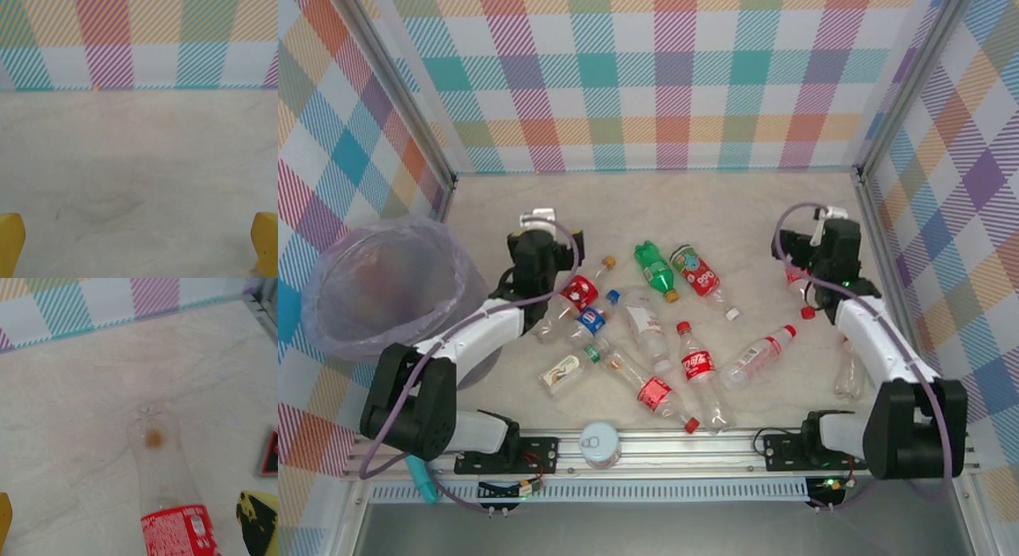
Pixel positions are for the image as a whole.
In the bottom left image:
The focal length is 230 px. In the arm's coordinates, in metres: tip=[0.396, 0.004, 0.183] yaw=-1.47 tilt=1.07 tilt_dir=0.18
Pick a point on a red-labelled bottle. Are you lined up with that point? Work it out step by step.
Red-labelled bottle: pixel (160, 469)
Where the gripper would land if lowered straight down: (144, 539)
Offset right in the picture ≈ 0.020 m
Offset up in the picture ≈ 0.076 m
Picture right, in the arm's axes = (cos(yaw), sin(yaw)) = (cos(-1.47), sin(-1.47)) = (0.101, -0.995)
Picture up, in the arm's axes = (-sin(yaw), cos(yaw)) = (0.995, 0.101)
Move = offset right × picture right + offset up × picture up = 0.020 × (0.101, -0.995) + 0.076 × (0.995, 0.101) = (0.078, -0.012) m
Goal = tip + move = (0.396, 0.004) + (0.078, -0.012) = (0.474, -0.008) m
Distance to move = √(0.078² + (-0.012)²) = 0.079 m
Lined up (within 0.02 m)? 0.079 ≥ 0.02, so no
